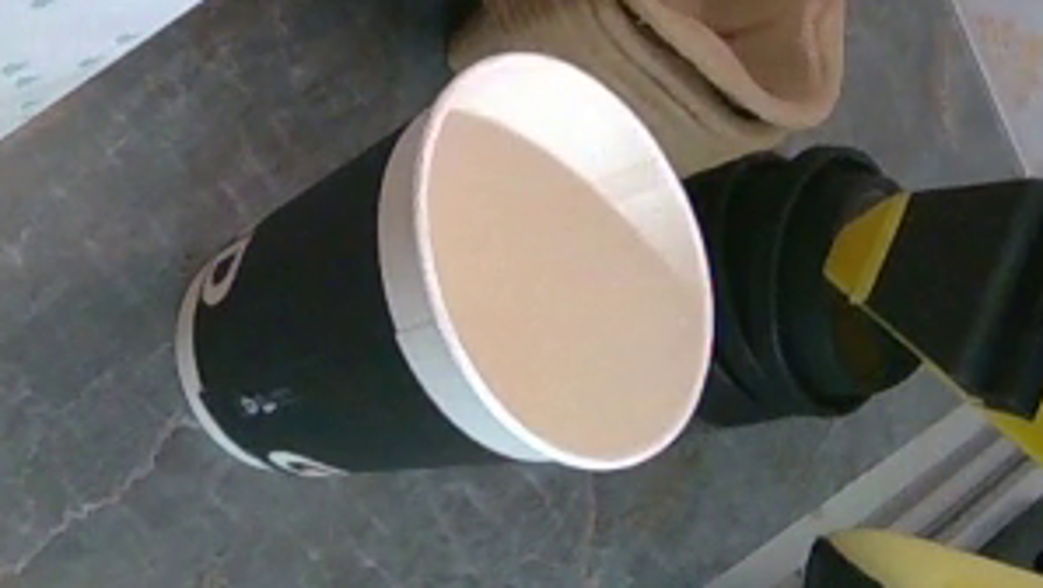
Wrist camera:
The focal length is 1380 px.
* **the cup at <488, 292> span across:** 75 mm
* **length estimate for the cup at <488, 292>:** 120 mm
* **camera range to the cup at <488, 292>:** 273 mm
